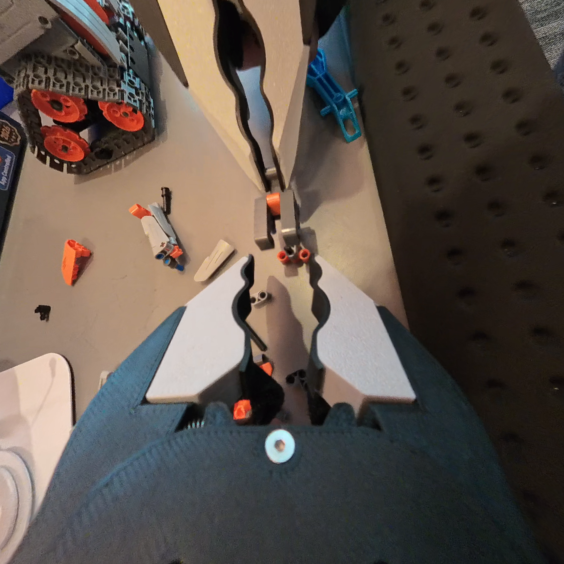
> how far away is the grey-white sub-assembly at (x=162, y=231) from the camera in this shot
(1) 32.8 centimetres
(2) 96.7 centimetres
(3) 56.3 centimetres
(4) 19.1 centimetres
4
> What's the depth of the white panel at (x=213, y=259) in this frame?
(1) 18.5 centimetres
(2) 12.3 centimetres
1
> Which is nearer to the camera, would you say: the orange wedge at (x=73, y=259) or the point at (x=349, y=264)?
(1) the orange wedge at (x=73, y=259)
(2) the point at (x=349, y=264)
2
